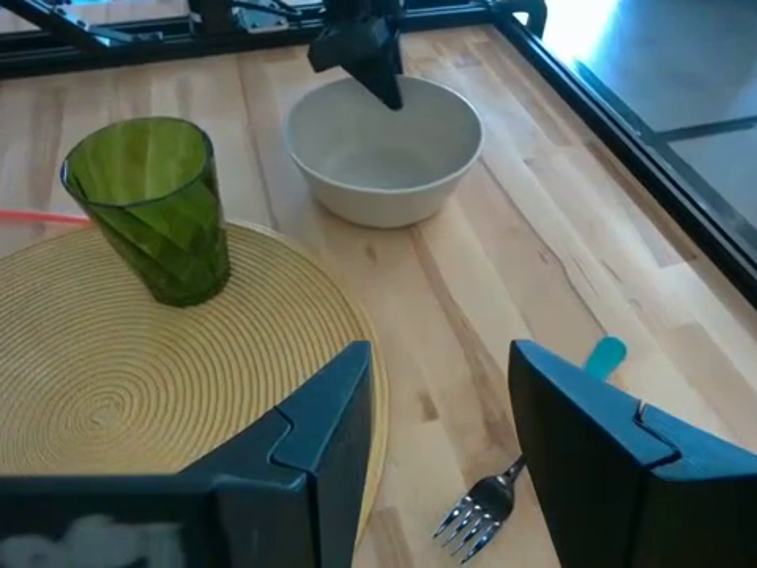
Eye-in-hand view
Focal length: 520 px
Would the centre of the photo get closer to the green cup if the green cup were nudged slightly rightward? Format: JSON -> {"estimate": "yes"}
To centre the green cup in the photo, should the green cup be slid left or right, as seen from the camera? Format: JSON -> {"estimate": "right"}
